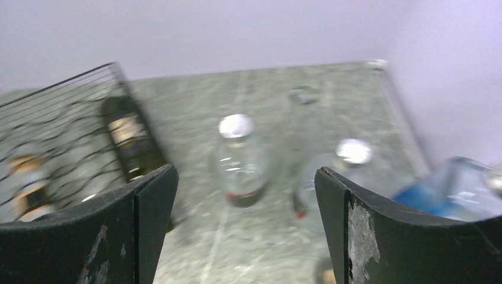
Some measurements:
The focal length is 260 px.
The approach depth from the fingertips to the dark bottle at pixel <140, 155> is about 19.3 cm.
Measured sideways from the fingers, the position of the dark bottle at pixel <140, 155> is 20.1 cm left.
